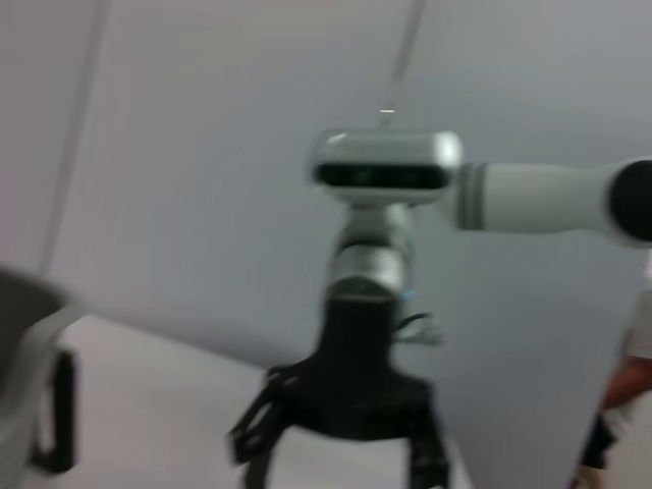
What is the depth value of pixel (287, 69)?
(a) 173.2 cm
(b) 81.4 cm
(b)
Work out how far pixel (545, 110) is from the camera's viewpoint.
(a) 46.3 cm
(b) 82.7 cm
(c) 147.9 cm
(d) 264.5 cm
(b)
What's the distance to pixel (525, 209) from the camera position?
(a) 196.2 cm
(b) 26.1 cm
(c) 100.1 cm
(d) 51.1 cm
(d)
